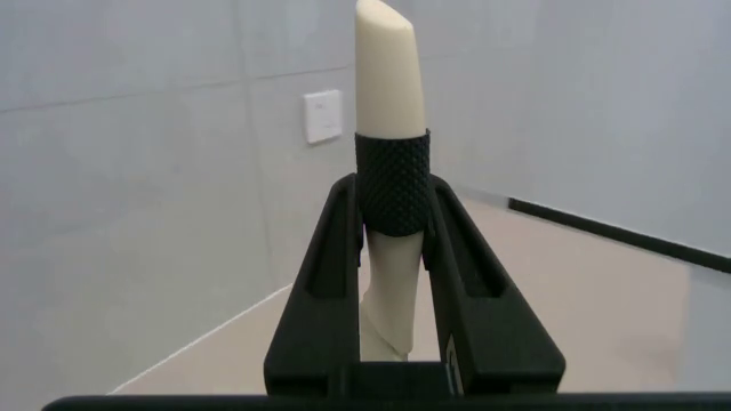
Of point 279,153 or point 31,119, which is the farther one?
point 279,153

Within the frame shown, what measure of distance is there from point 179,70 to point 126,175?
0.143 m

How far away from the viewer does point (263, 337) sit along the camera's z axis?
60.8cm

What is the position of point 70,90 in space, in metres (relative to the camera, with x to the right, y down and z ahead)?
(-0.299, -0.127, 0.381)

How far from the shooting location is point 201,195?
1.747 feet

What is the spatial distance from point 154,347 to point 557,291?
0.706 metres

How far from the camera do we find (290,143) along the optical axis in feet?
2.027

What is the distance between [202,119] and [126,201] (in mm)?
141

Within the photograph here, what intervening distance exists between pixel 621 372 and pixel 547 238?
1.382 feet

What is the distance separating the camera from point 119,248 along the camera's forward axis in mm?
469

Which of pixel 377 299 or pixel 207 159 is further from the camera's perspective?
pixel 207 159

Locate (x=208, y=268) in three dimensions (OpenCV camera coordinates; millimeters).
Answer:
(-235, 86, 576)

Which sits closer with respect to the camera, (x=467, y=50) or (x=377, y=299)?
(x=377, y=299)

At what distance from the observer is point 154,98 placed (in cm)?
44.5

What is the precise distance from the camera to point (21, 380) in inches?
16.95

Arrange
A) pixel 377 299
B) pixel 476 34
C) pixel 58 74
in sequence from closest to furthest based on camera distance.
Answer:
pixel 377 299 < pixel 58 74 < pixel 476 34

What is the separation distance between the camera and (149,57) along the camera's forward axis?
1.376 ft

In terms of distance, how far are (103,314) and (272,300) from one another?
274 millimetres

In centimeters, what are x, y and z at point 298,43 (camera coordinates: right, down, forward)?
(-9.3, -25.3, 55.3)

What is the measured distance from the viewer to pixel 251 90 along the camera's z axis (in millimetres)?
535

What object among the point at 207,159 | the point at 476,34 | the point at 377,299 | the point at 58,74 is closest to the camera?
the point at 377,299

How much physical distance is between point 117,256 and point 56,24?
0.263 m

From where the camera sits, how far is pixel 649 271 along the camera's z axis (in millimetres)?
788
